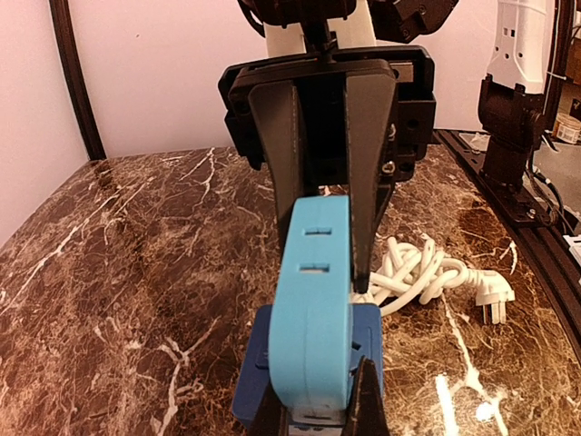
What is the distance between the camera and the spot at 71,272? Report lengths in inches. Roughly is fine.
Approx. 12 inches.
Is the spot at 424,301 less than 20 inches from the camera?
Yes.
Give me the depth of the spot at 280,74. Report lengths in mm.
Approx. 120 millimetres.
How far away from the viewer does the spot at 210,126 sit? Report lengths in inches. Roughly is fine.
Approx. 23 inches.
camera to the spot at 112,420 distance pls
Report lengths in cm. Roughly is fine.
Approx. 17 centimetres.
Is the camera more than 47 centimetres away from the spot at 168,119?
Yes.
